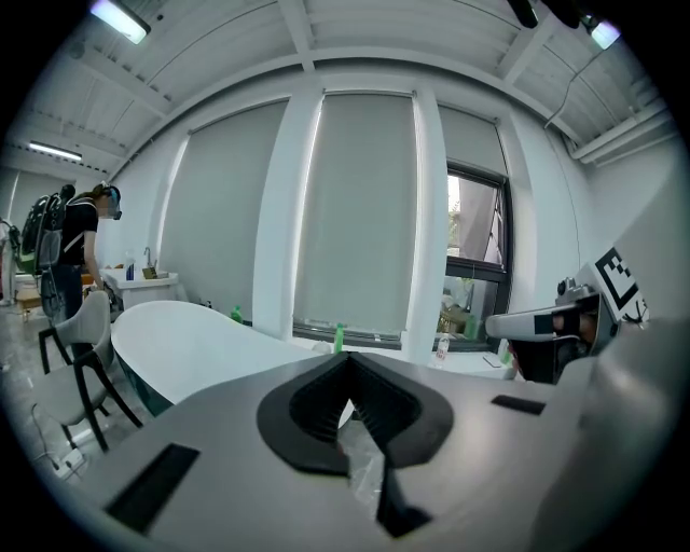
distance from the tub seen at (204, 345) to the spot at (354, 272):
1.113 m
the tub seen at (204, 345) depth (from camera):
0.821 m
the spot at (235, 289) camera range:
1.093 m
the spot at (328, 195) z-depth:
1.013 m
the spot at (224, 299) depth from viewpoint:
1.104 m
